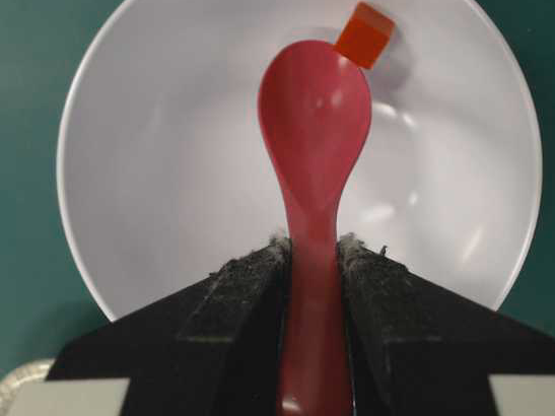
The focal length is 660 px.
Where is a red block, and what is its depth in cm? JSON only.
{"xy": [364, 35], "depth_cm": 22.3}
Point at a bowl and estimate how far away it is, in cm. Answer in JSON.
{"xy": [132, 162], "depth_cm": 23.6}
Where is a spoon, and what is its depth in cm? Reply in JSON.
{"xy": [313, 182], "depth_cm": 15.8}
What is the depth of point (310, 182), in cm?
15.8
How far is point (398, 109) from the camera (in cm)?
25.0
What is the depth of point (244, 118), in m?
0.256
